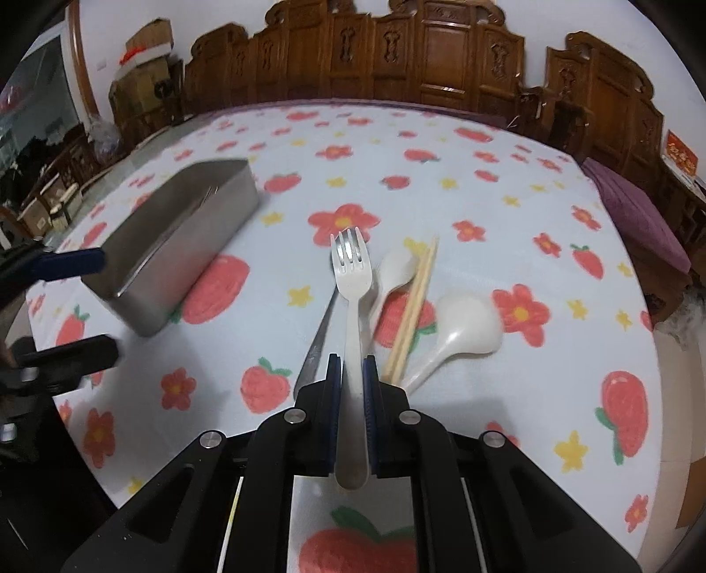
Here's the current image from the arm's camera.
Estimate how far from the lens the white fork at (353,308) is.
~15.4 centimeters
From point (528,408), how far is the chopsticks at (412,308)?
~11.0 centimeters
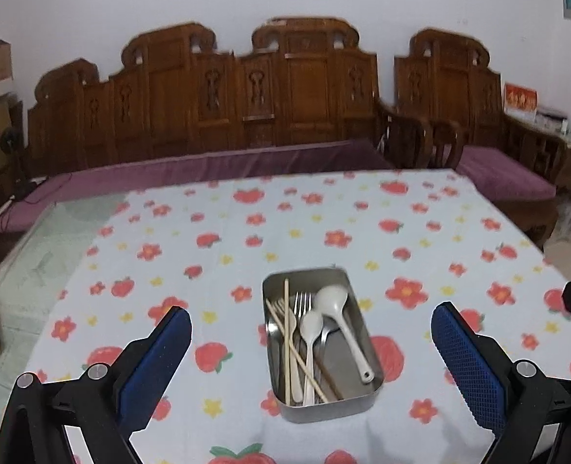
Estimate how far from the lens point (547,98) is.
~125.6 centimeters
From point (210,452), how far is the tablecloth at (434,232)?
~57.0 centimeters
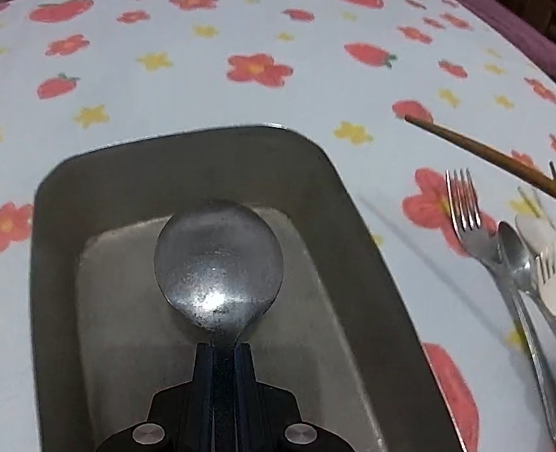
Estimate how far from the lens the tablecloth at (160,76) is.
~28.9 centimeters
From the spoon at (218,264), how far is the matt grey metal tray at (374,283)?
~5.9 centimeters
